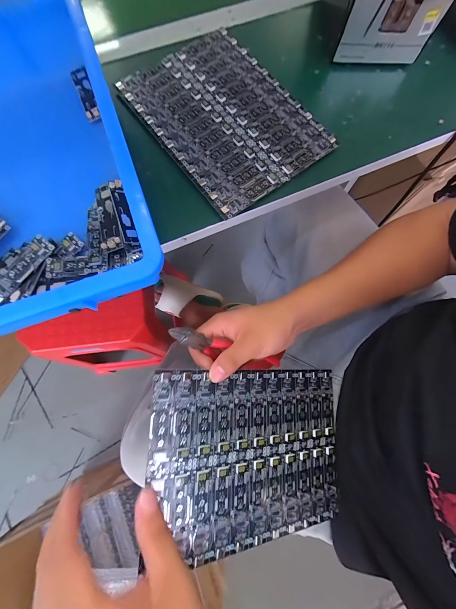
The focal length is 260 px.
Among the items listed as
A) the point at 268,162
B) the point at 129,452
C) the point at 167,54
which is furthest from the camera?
the point at 129,452

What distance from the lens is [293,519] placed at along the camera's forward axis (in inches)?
12.32

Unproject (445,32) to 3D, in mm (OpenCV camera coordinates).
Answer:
(299, -374, 356)

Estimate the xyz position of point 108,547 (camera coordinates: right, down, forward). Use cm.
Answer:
(-32.9, 67.0, 71.4)

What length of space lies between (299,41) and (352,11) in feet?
0.29

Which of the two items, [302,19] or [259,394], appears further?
[302,19]

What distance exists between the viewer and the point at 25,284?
0.916 feet

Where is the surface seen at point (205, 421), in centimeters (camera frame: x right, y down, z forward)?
(-2.5, 12.8, 28.3)

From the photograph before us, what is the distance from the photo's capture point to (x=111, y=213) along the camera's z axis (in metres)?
0.30

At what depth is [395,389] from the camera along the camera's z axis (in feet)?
0.92

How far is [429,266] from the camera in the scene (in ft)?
1.08

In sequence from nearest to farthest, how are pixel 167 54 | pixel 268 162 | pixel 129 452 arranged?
pixel 268 162, pixel 167 54, pixel 129 452

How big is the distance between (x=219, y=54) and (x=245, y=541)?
0.62 m

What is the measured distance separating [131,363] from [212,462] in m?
0.63

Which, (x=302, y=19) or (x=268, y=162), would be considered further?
(x=302, y=19)

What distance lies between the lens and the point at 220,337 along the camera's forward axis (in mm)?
310

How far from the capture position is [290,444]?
0.33 m

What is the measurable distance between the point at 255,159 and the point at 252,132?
4.1cm

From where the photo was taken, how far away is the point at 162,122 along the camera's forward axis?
0.34 meters

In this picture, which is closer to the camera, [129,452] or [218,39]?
[218,39]

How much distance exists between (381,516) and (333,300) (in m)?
0.24

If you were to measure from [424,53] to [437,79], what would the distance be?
41 millimetres

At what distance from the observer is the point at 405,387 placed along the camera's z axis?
27.0 cm
